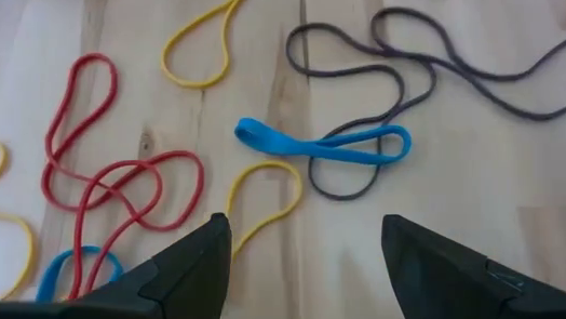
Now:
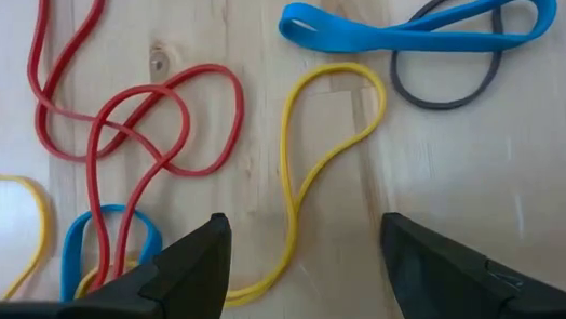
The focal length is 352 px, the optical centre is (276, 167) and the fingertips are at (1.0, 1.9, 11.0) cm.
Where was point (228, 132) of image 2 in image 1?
[189, 200]
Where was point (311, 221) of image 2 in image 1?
[241, 272]
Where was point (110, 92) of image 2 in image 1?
[105, 162]
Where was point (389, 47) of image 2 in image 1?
[307, 154]
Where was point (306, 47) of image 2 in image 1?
[251, 147]
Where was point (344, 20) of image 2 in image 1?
[278, 132]
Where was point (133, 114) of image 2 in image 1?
[120, 179]
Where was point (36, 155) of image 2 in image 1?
[35, 203]
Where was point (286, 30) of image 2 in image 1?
[239, 135]
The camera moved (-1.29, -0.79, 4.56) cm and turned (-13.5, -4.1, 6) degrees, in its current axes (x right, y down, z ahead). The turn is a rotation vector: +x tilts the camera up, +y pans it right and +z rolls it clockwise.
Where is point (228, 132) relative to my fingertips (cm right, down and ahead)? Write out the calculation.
Same point in image 1: (189, 200)
Lens distortion: small, but the point shifts too little to triangulate reliably
Depth ≈ 12.2 cm
Right of the camera = (x - centre x) × depth / focal length = (228 - 276) × 12.2 / 352 = -1.7 cm
Down from the camera = (y - centre y) × depth / focal length = (132 - 167) × 12.2 / 352 = -1.2 cm
Offset = (right, down, depth) - fingertips = (-1.7, -1.2, 12.2) - (1.0, 1.9, 11.0) = (-2.7, -3.1, 1.2) cm
Would closing now pinch that exact spot? no
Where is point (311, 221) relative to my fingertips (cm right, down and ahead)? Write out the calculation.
Same point in image 1: (241, 272)
Lens distortion: small
With the camera's turn undone = (241, 272) rotated by (13.5, 4.1, -6) degrees = (274, 188)
Disparity in x = 274 - 311 = -37 px
Pixels from centre = 274 - 276 = -2 px
Depth = (focal length × move right - pixels from centre × move ahead) / disparity = (352 × (-1.29) - (-2) × 4.56) / (-37) = (-454.08 - (-9.12)) / (-37) = -444.96 / (-37) = 12.0 cm
Right of the camera = (x - centre x) × depth / focal length = (311 - 276) × 12.0 / 352 = 1.2 cm
Down from the camera = (y - centre y) × depth / focal length = (221 - 167) × 12.0 / 352 = 1.8 cm
Offset = (right, down, depth) - fingertips = (1.2, 1.8, 12.0) - (1.0, 1.9, 11.0) = (0.2, -0.1, 1.0) cm
Would closing now pinch that exact spot? maybe
